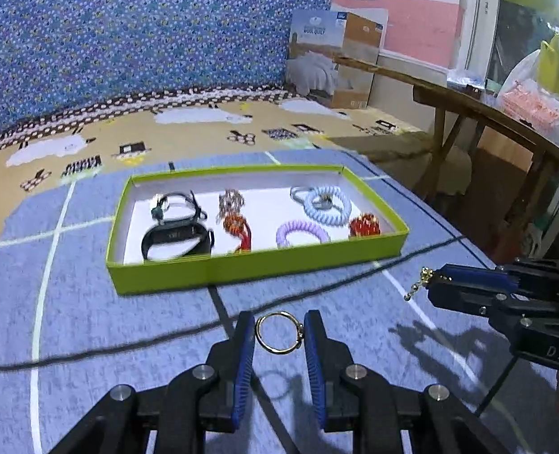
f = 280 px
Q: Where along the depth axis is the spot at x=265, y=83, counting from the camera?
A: about 1.43m
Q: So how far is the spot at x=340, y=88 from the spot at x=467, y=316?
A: about 1.27m
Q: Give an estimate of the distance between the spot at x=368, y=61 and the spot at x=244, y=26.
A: about 0.67m
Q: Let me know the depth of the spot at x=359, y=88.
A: about 1.28m
